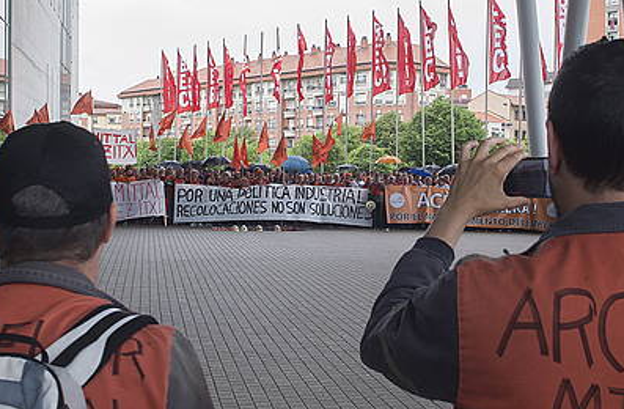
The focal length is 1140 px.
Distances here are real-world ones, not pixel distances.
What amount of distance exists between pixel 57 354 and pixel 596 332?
93cm

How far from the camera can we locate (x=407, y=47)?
50678 mm

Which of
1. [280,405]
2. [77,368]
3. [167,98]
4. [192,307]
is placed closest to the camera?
[77,368]

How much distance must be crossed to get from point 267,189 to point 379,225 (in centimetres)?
388

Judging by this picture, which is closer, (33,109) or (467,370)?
(467,370)

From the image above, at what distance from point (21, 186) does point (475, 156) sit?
0.90m

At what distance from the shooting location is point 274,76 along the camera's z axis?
188 feet

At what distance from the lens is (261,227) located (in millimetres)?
37226

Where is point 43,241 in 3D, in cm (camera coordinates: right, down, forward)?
(-52, 7, 217)

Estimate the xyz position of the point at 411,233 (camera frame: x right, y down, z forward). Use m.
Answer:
(3.10, 0.92, 35.77)

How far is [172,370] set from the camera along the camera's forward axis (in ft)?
6.56

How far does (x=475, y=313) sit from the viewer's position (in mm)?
2005

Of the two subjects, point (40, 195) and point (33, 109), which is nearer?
point (40, 195)

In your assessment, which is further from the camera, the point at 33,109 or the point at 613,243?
the point at 33,109

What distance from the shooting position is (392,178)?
42.6 metres

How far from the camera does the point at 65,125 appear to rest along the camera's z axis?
2.36m

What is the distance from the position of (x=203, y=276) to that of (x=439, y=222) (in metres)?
17.3

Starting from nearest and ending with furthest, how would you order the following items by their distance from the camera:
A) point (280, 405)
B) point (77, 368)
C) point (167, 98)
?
1. point (77, 368)
2. point (280, 405)
3. point (167, 98)

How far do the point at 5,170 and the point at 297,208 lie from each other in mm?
35486

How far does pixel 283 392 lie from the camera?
9.19 metres

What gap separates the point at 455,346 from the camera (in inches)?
79.9

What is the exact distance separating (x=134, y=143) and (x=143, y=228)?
10.6 meters

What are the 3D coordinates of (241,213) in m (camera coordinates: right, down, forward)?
(-2.32, 0.29, 37.36)
